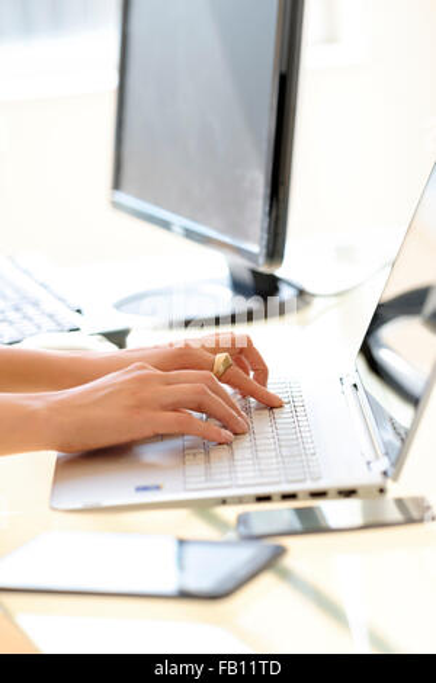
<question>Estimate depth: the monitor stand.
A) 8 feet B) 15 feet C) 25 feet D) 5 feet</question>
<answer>D) 5 feet</answer>
